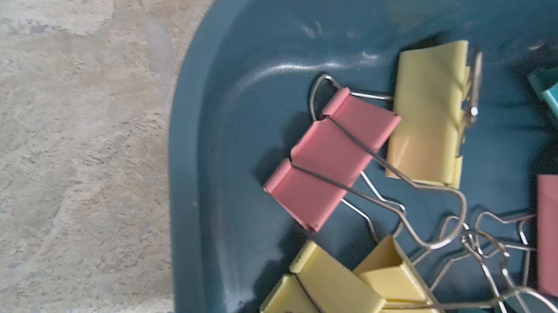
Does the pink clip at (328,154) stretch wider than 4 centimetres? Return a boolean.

false

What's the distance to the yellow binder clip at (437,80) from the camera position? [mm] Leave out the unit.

124

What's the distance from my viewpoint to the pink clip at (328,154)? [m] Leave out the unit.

0.13

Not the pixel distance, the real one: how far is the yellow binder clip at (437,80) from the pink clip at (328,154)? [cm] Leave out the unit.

5

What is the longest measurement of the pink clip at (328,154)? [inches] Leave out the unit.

2

